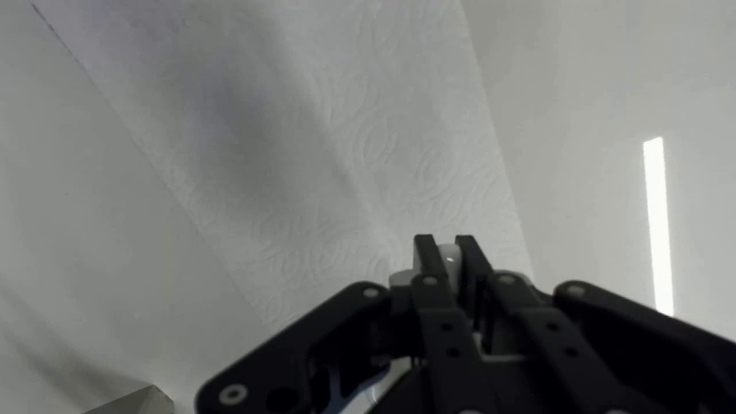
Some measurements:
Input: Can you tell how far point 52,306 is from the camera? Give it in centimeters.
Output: 27.4
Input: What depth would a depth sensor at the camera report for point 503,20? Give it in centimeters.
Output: 20.1
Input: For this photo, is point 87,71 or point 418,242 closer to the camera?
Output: point 418,242
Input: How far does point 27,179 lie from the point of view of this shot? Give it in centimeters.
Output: 23.2
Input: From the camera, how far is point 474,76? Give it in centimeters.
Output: 21.2
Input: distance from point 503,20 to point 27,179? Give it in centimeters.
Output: 26.4
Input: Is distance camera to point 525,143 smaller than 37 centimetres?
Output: yes
